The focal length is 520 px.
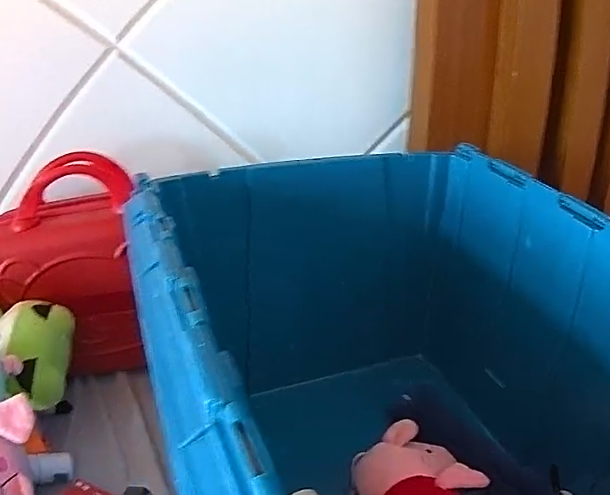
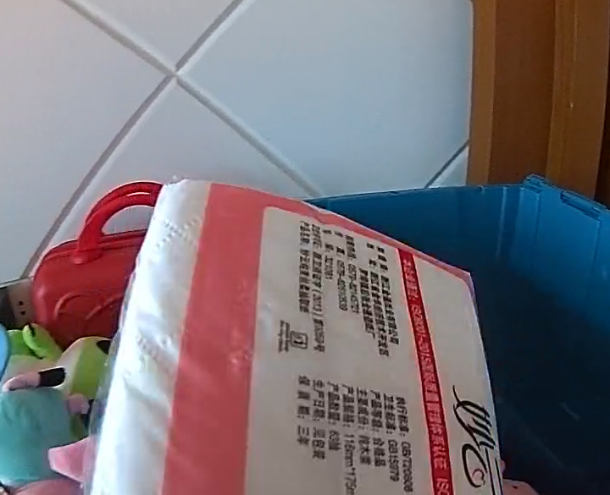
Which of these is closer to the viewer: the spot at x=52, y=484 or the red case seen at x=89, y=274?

The spot at x=52, y=484.

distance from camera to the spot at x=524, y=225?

58.9 cm.

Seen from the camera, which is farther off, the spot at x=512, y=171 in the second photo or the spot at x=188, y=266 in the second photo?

The spot at x=512, y=171 in the second photo.

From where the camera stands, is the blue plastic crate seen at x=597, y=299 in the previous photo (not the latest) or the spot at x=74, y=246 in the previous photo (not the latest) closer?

The blue plastic crate seen at x=597, y=299 in the previous photo (not the latest).

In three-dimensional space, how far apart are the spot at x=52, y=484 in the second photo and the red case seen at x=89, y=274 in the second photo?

25.2 cm.

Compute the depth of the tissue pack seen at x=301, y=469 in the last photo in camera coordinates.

7.7 cm.

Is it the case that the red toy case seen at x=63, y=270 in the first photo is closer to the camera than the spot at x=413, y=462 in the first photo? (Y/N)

N.

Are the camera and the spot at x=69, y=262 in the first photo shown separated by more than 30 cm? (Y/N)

Y.

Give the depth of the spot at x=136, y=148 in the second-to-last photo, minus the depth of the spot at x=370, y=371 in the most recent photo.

61.2 cm.

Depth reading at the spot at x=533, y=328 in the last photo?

58.0 cm.

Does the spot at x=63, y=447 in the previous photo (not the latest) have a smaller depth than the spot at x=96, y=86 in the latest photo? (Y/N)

Y.

